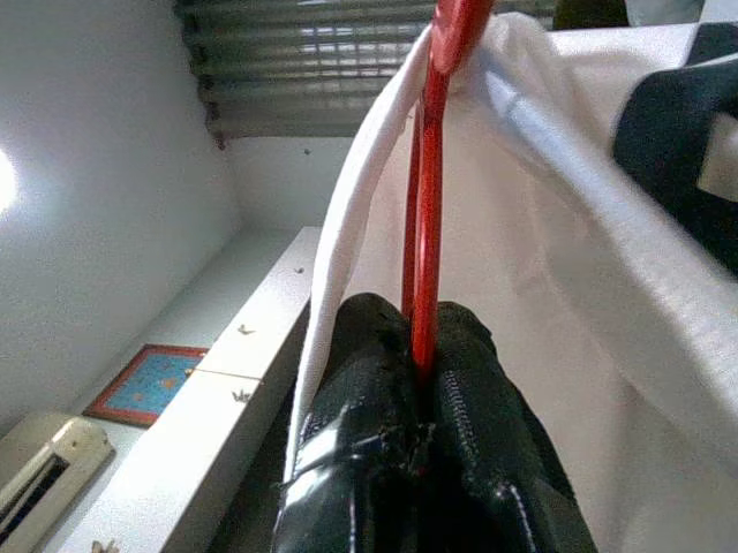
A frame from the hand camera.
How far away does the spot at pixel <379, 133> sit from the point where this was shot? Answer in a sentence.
The spot at pixel <379, 133> lies at roughly 3.4 inches from the camera.
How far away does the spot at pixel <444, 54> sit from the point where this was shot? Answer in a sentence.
The spot at pixel <444, 54> lies at roughly 3.2 inches from the camera.
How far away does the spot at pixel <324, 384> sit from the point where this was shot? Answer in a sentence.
The spot at pixel <324, 384> lies at roughly 2.7 inches from the camera.
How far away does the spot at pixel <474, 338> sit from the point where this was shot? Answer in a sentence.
The spot at pixel <474, 338> lies at roughly 2.9 inches from the camera.
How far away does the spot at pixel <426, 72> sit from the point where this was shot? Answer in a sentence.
The spot at pixel <426, 72> lies at roughly 3.4 inches from the camera.
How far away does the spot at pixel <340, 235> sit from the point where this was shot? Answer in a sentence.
The spot at pixel <340, 235> lies at roughly 3.2 inches from the camera.
